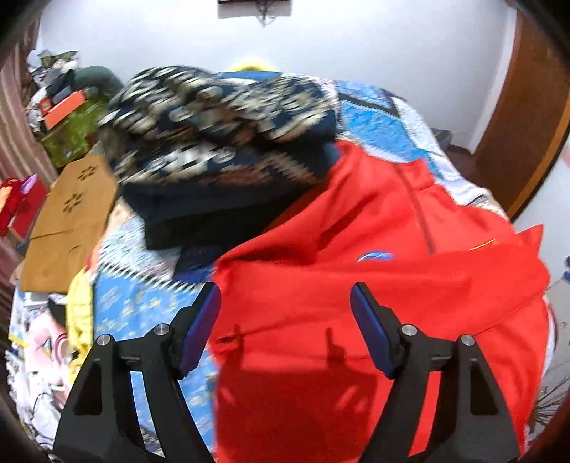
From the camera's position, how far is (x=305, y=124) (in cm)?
14.2

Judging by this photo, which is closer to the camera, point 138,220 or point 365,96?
point 138,220

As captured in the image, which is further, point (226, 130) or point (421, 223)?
point (421, 223)

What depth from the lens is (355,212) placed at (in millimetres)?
266

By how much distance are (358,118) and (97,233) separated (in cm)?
70.4

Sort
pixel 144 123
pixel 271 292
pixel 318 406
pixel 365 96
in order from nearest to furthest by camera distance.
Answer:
pixel 144 123
pixel 318 406
pixel 271 292
pixel 365 96

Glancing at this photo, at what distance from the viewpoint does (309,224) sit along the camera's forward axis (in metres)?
0.194

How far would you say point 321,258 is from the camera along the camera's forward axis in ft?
0.783

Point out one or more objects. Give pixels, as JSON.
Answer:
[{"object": "jacket", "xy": [374, 285]}]

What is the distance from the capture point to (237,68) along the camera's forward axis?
102.8 cm

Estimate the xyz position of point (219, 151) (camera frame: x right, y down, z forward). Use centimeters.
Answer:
(-4.8, -5.8, 14.9)

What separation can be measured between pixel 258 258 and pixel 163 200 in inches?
4.21

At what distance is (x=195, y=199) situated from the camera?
0.604 feet

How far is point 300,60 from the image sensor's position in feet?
3.353

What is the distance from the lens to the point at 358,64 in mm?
1044

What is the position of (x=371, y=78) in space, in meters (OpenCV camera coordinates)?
(0.568, -1.010, 1.119)

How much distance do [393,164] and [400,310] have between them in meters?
0.272

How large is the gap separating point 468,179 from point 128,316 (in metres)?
2.120
